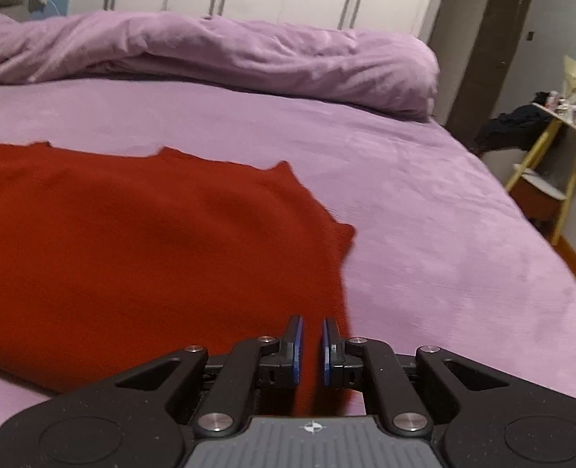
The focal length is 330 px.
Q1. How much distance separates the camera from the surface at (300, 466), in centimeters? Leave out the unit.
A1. 4.4

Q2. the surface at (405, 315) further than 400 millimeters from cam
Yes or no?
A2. No

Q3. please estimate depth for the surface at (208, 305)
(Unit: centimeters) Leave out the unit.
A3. 16.0

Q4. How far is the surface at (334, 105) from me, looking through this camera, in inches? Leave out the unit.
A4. 26.0

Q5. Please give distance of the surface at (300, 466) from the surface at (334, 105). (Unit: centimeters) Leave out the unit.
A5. 69.8

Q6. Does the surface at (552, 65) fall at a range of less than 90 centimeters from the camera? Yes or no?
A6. No

